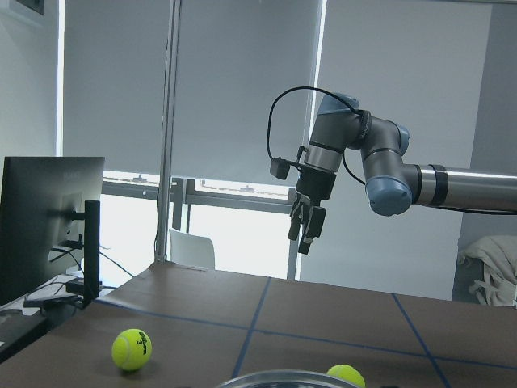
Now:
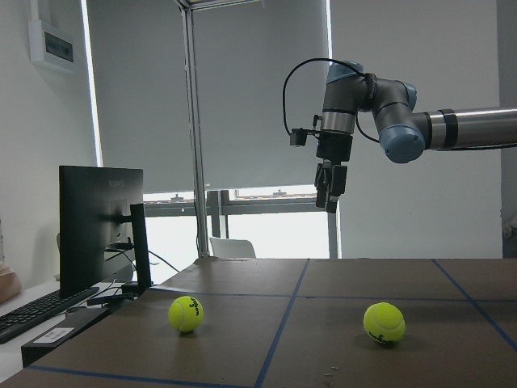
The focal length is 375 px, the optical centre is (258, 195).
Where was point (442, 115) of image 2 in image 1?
[433, 172]
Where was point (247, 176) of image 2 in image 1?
[216, 168]
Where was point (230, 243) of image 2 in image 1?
[190, 239]
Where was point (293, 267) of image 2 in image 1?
[253, 288]
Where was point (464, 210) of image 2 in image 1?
[424, 234]
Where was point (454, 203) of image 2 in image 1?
[416, 225]
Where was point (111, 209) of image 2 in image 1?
[63, 204]
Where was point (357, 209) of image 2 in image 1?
hidden
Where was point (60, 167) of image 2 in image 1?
[6, 158]
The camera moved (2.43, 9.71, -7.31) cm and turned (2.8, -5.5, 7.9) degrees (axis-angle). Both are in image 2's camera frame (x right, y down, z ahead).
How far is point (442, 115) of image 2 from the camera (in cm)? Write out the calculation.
Same point in image 1: (433, 172)
Lens distortion: small
Without the rotation = (433, 172) rotated by (-2.8, 5.5, -7.9) degrees = (474, 162)
Shift in y = 162 - 115 = 47 px
Pixels from centre = 162 - 195 = -33 px
Depth = (focal length * move down - pixels from centre * move ahead) / shift = (375 * 9.71 - (-33) * (-7.31)) / 47 = (3641.25 - 241.23) / 47 = 3400.02 / 47 = 72.3 cm
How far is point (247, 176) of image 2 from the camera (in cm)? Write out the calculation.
Same point in image 1: (216, 168)
Lens distortion: small
Without the rotation = (216, 168) rotated by (-2.8, 5.5, -7.9) degrees = (250, 190)
Shift in y = 190 - 176 = 14 px
Pixels from centre = 190 - 195 = -5 px
Depth = (focal length * move down - pixels from centre * move ahead) / shift = (375 * 9.71 - (-5) * (-7.31)) / 14 = (3641.25 - 36.55) / 14 = 3604.7 / 14 = 257.5 cm
